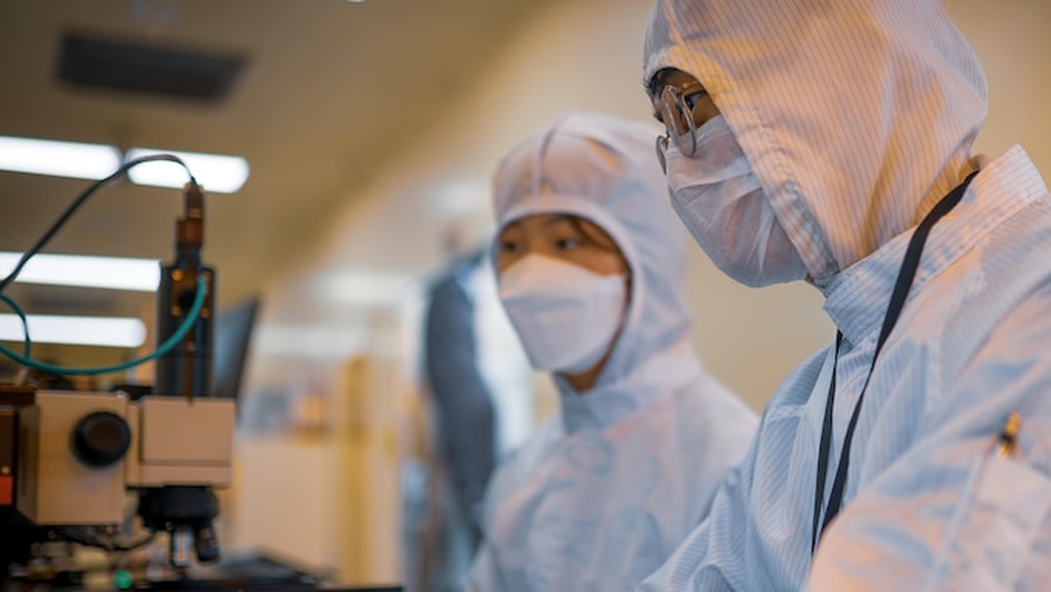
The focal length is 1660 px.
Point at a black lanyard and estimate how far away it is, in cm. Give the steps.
Position in the image: (881, 341)
Endpoints: (812, 549), (971, 173)
Apparent size = √((971 - 812)² + (549 - 173)²) = 408 px
Actual size ≈ 30.3 cm
Distance from the camera = focal length · actual size / apparent size = 1660 · 30.3 / 408 = 123.3 cm
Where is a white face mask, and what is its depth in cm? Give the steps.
Position in the image: (730, 210)
Endpoints: (696, 131), (775, 283)
Apparent size = √((775 - 696)² + (283 - 131)²) = 171 px
Actual size ≈ 14.2 cm
Distance from the camera = focal length · actual size / apparent size = 1660 · 14.2 / 171 = 137.8 cm
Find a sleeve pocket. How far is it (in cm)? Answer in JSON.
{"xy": [977, 567], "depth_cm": 103.7}
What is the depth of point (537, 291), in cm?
184.9
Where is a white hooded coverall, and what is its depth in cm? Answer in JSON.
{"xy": [593, 440], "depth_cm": 190.4}
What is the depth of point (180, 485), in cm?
148.3
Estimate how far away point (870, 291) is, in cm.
126.8
